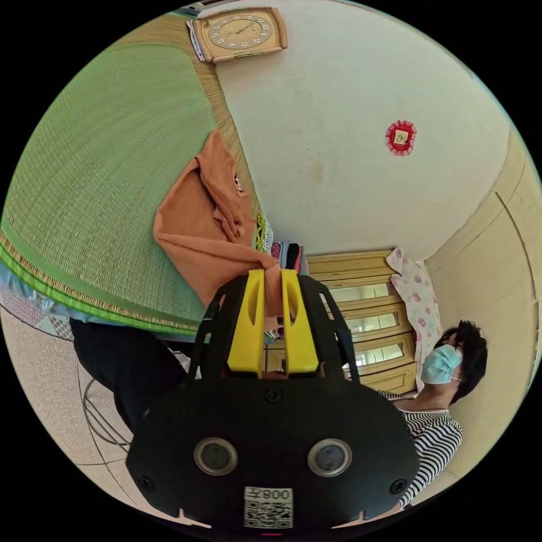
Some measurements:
Judging by depth only, is the spot at (324, 280) nearer to the viewer than the spot at (281, 180)?
[1] Yes [2] No
=> 2
Is the separation between the spot at (399, 218) and the camera under 70 cm?
[1] No [2] Yes
=> 1
Depth-wise, which is further back, the spot at (341, 186) or the spot at (184, 289)?
[1] the spot at (341, 186) [2] the spot at (184, 289)
=> 1
From the camera's point of view, which is nearer: the spot at (283, 259) or the spot at (180, 197)?
[1] the spot at (283, 259) [2] the spot at (180, 197)
=> 2
Could you work out the distance between the spot at (324, 280) and the spot at (341, 186)?
[1] 114.0 cm [2] 226.6 cm
=> 1
